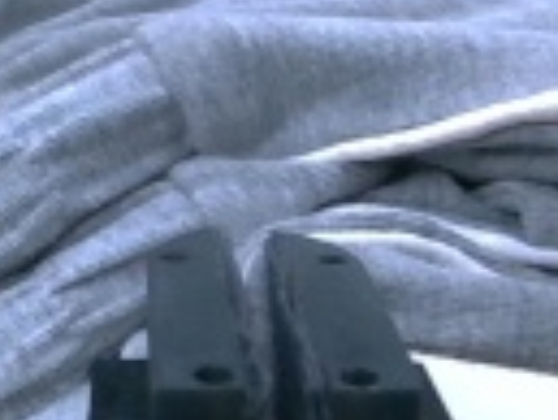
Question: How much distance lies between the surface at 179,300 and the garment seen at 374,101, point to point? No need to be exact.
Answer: 7 cm

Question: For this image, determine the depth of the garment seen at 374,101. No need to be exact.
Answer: 16 cm

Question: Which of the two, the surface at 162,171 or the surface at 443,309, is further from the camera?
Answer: The surface at 162,171

